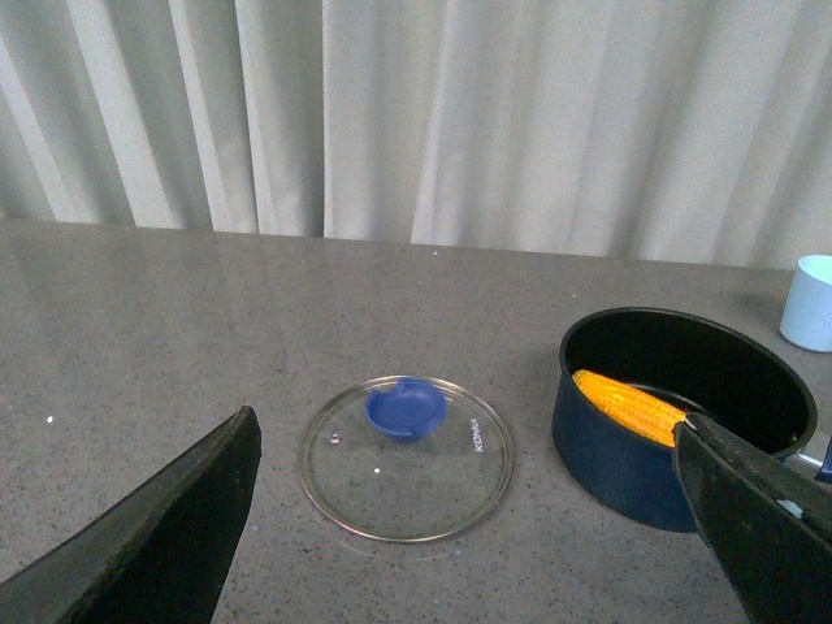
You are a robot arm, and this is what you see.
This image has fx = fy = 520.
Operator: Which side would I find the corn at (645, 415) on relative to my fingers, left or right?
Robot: Confirmed: right.
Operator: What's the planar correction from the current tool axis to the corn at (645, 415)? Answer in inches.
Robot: The gripper should go 5.9 inches to the right and 6.5 inches down.
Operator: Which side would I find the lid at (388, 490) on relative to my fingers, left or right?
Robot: Confirmed: left.
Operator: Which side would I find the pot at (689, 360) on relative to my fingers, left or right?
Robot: Confirmed: right.
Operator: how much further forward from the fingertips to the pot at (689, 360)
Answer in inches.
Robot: About 11.5 inches, forward only.
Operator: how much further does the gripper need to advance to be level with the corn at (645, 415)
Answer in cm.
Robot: Around 19.7 centimeters to go.
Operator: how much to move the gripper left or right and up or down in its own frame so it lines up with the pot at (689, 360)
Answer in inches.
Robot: To center the pot at (689, 360) on the tool axis, the gripper moves 9.0 inches to the right and 7.3 inches down.
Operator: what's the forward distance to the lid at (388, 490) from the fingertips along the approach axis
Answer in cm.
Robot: About 19.1 centimeters, forward only.
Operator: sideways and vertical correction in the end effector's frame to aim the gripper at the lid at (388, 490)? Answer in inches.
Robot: To line the gripper up with the lid at (388, 490) in its own frame, it should move 1.1 inches to the left and 9.1 inches down.
